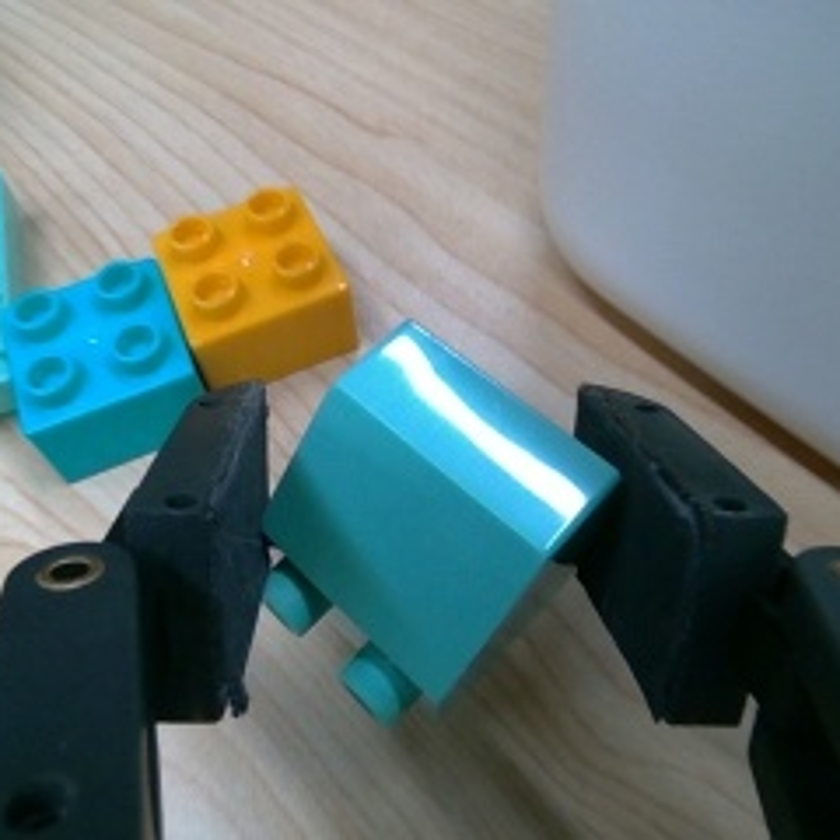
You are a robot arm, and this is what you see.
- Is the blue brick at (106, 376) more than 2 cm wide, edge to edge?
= yep
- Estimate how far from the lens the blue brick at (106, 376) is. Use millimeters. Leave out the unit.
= 135
